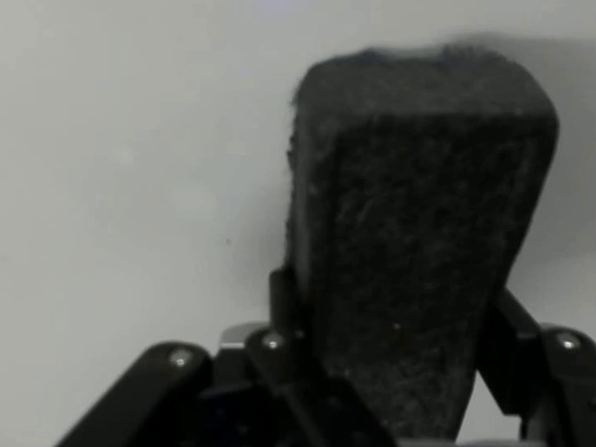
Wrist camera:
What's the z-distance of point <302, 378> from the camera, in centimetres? around 10.5cm
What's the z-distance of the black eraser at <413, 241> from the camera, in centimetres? around 13.7cm
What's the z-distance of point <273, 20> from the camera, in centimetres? around 14.9cm
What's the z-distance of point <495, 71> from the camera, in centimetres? around 14.1cm
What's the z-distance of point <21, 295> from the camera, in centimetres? around 18.4cm
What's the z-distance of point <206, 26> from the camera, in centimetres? around 14.8cm
